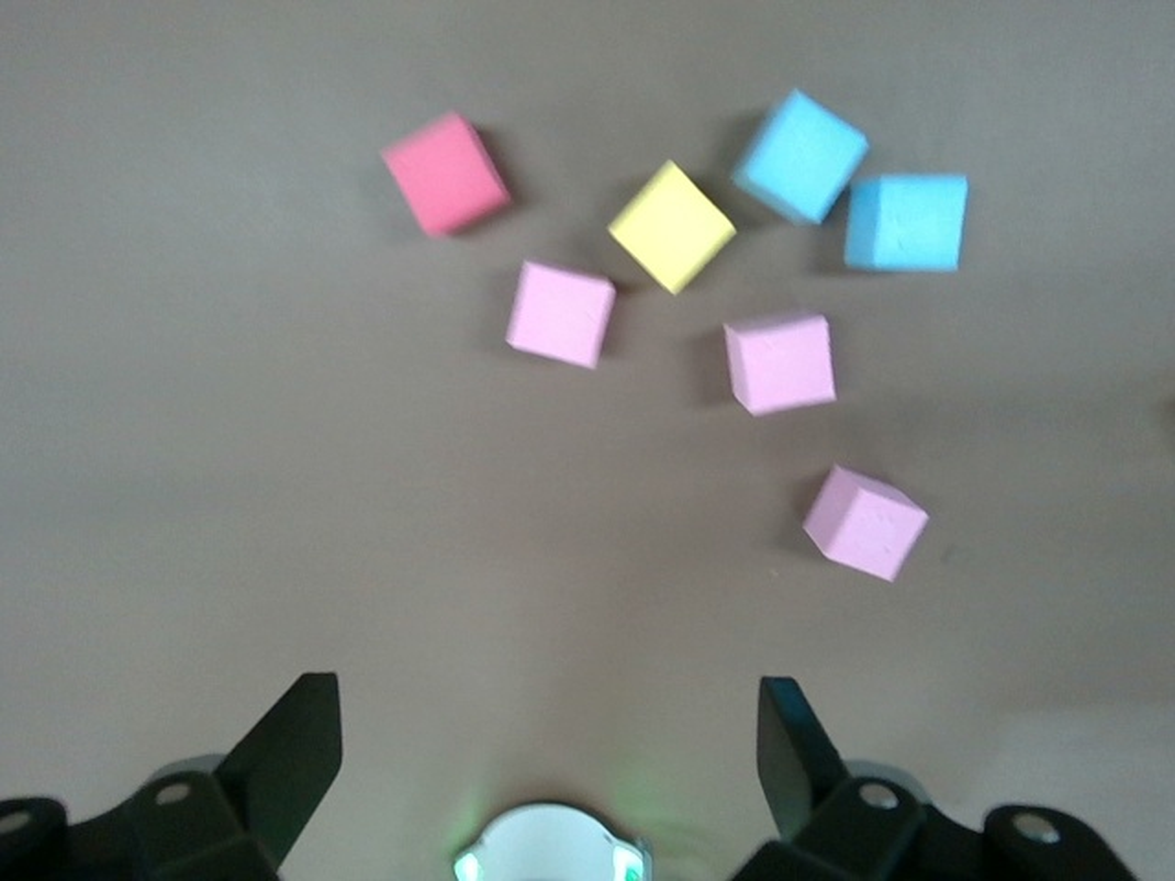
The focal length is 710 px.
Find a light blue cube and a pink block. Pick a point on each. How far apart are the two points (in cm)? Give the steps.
Light blue cube: pixel (805, 151), depth ≈ 47.9 cm
Pink block: pixel (443, 169), depth ≈ 48.3 cm
Difference across the image ≈ 24.6 cm
Depth difference = 48.3 - 47.9 = 0.4 cm
Distance = sqrt(difference across the image^2 + depth difference^2) = sqrt(24.6^2 + 0.4^2) = 24.6 cm
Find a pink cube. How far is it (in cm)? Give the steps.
Location: (863, 524)
Edges: (817, 500), (911, 547)
Size in the image = sqrt((911 - 817)^2 + (547 - 500)^2) = 105 px
Actual size ≈ 8.1 cm
Depth = focal length * actual size / size in the image = 710 * 8.1 / 105 = 54.8 cm
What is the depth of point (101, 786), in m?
0.702
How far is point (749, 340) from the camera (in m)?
0.515
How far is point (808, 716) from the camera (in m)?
0.132
